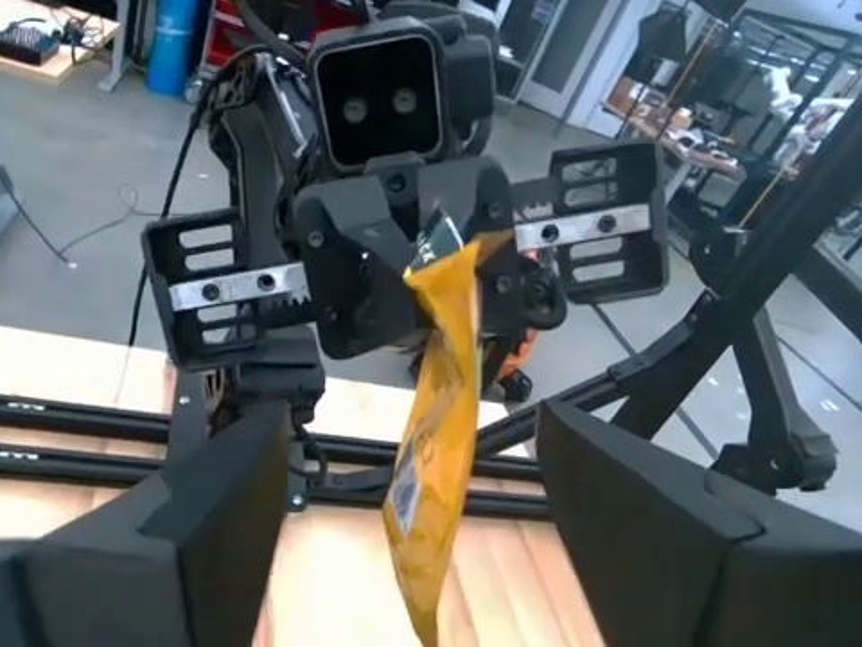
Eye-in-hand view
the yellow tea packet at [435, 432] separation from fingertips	1.1 centimetres
